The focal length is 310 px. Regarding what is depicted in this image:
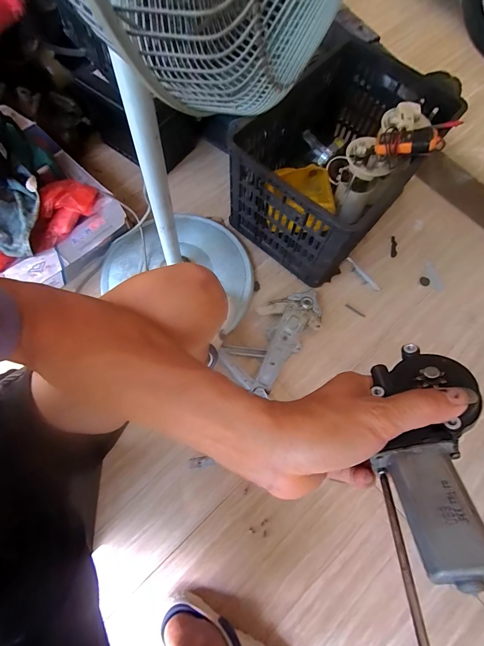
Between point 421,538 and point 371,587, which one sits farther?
point 371,587

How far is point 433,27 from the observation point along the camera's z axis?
3.892 feet

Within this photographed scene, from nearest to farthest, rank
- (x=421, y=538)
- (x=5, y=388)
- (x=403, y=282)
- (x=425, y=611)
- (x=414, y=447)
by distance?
(x=421, y=538), (x=414, y=447), (x=5, y=388), (x=425, y=611), (x=403, y=282)

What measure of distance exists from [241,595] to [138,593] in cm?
20.1

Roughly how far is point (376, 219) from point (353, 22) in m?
0.697

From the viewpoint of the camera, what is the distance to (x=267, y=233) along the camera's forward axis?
0.801 m

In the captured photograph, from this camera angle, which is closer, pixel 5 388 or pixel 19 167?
pixel 5 388

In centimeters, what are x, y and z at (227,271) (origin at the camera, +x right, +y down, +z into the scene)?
(-3.6, -13.0, 78.8)

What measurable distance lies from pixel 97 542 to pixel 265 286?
2.265 ft

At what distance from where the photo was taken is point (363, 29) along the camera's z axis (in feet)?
3.329

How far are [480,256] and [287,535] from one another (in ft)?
2.991

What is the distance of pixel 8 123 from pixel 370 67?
855 millimetres

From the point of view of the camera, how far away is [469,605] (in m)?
0.616

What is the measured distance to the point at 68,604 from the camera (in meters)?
0.314

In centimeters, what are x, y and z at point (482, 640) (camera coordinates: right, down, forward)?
(47.7, 63.0, 62.0)

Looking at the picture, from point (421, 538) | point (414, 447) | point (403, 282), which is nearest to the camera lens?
point (421, 538)

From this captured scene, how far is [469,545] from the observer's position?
0.524 ft

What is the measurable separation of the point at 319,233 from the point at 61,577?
2.166 feet

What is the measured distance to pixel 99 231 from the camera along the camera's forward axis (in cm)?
71.6

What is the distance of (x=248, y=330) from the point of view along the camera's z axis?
2.601ft

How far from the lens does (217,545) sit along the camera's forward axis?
0.645 metres

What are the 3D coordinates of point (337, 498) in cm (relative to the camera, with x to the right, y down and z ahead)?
(20.6, 37.8, 67.1)

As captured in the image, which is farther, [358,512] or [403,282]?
[403,282]
